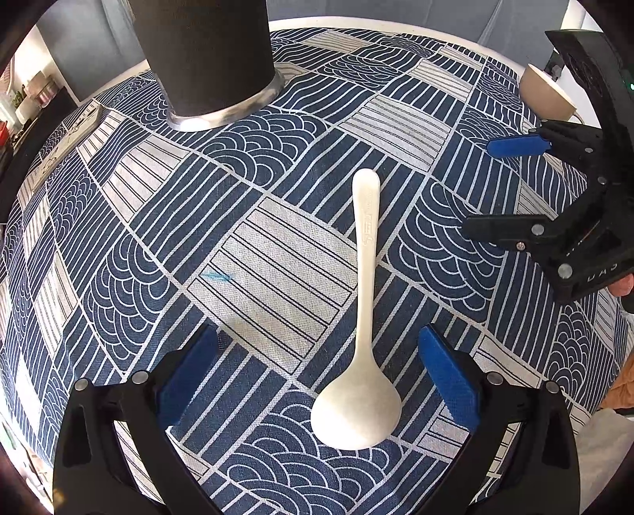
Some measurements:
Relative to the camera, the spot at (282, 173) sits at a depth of 15 centimetres.
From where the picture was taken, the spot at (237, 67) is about 13 centimetres away.
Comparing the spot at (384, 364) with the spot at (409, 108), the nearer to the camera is the spot at (384, 364).
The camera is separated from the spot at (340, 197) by 14 centimetres.
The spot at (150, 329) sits 11 centimetres from the camera.
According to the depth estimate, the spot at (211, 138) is 16 centimetres from the camera.
